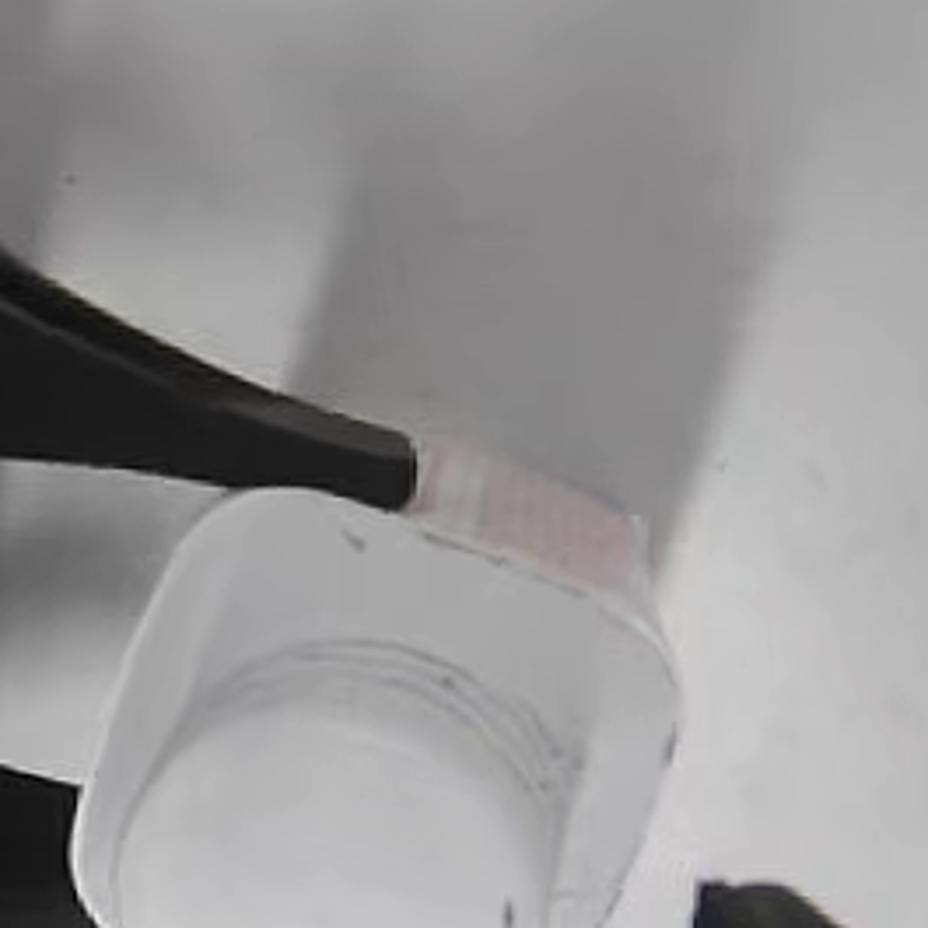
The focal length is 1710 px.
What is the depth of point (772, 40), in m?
0.242
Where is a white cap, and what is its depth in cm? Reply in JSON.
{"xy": [372, 789], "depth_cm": 15.0}
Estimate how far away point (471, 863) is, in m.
0.149
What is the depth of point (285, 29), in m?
0.255
